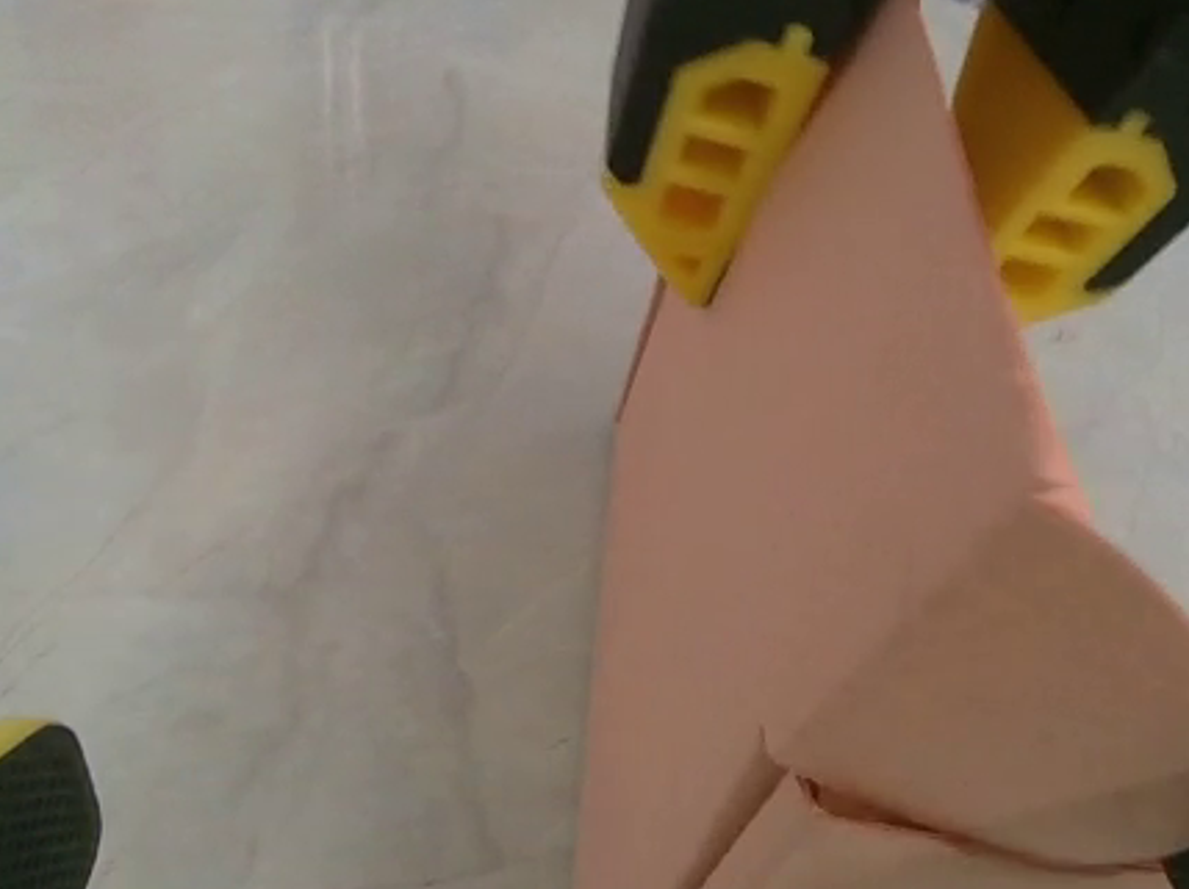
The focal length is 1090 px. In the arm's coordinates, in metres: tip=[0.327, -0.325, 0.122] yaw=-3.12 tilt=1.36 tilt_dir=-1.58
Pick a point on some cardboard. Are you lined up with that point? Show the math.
Cardboard: pixel (907, 726)
Going straight down, the gripper lands: below the picture
Error right in the picture: about 0.022 m
Error up in the picture: about 0.001 m
Picture right, in the arm's axes = (cos(yaw), sin(yaw)) = (cos(-3.12), sin(-3.12)) = (-1.000, -0.022)
Picture up, in the arm's axes = (-sin(yaw), cos(yaw)) = (0.022, -1.000)
Move = error right * picture right + error up * picture up = 0.022 * (-1.000, -0.022) + 0.001 * (0.022, -1.000) = (-0.022, -0.001) m
New position = tip + move = (0.327, -0.325) + (-0.022, -0.001) = (0.305, -0.326) m
Length of the move = sqrt((-0.022)^2 + (-0.001)^2) = 0.022 m
Lined up (within 0.02 m)? 0.022 >= 0.02, so no
